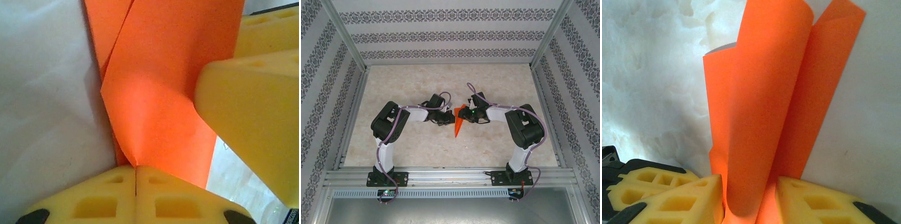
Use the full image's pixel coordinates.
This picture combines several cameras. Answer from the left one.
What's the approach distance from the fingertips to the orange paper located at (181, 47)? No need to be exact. approx. 0.01 meters
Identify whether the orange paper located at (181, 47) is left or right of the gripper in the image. right
